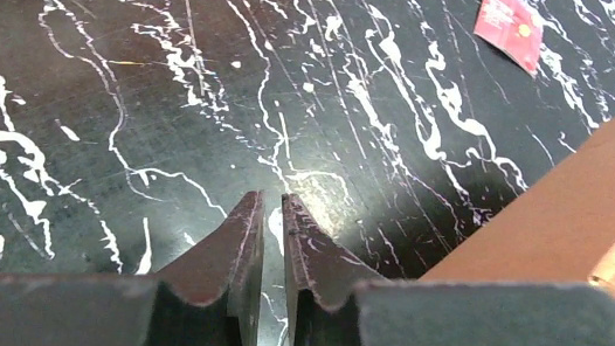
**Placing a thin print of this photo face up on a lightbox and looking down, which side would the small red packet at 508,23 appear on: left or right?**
right

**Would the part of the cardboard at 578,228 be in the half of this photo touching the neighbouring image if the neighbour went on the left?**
no

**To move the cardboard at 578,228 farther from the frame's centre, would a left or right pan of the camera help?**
left

